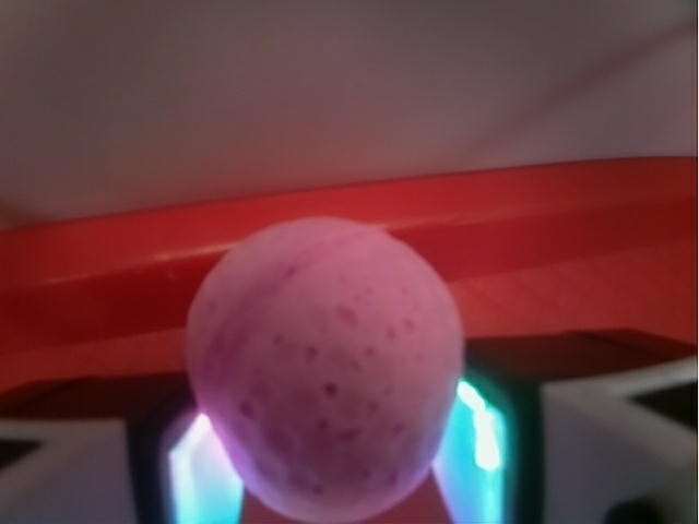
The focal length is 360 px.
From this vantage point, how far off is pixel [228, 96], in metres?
approx. 0.056 metres
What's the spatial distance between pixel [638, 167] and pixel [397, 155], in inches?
approx. 2.6 inches
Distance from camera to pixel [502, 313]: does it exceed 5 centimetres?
yes
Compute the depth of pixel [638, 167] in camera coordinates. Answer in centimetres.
approx. 8.5 centimetres
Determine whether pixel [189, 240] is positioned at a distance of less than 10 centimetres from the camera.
yes
